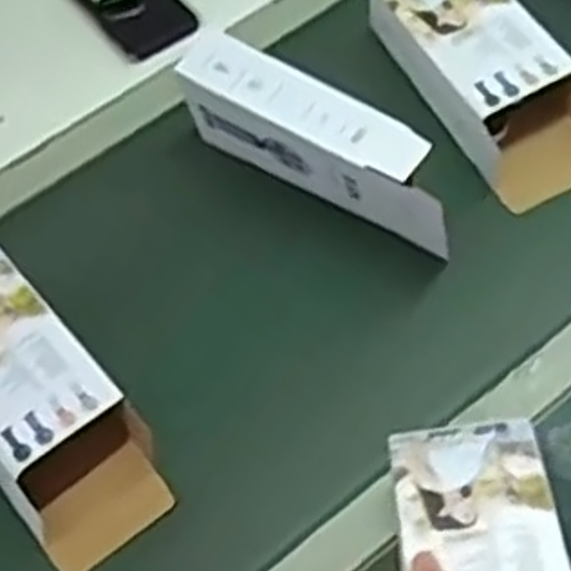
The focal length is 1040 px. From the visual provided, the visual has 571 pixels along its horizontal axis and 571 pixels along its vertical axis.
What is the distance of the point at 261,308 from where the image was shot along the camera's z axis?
1026 mm

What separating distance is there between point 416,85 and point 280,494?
0.43 meters

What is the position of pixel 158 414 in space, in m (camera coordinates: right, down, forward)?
(-0.125, 0.128, 1.037)

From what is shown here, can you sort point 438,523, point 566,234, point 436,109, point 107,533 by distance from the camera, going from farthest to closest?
point 566,234 > point 436,109 > point 107,533 > point 438,523

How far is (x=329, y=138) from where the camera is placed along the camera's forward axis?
790 millimetres

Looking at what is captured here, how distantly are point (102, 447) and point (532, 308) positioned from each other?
1.518ft

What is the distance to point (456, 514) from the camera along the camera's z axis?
63.3 centimetres

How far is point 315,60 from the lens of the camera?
972 mm

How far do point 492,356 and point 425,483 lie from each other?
15.17 inches

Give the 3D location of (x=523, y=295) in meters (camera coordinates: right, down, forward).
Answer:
(0.231, 0.009, 1.004)

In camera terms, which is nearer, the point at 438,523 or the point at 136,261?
the point at 438,523

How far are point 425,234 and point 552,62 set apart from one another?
180 millimetres

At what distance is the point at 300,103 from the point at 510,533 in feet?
1.22

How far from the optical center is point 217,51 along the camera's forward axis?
84.3cm

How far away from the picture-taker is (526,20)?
34.80 inches

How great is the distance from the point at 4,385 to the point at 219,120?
28.0 centimetres

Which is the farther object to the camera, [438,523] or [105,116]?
[105,116]

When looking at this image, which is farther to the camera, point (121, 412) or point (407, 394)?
point (407, 394)

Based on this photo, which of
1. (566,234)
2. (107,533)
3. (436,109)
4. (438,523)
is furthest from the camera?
(566,234)

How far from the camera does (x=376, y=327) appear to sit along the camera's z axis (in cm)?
102.8

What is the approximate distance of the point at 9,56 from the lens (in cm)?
102.6

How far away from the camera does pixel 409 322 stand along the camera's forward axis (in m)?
1.02

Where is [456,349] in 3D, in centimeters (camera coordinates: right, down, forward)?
(16.9, 6.3, 102.6)
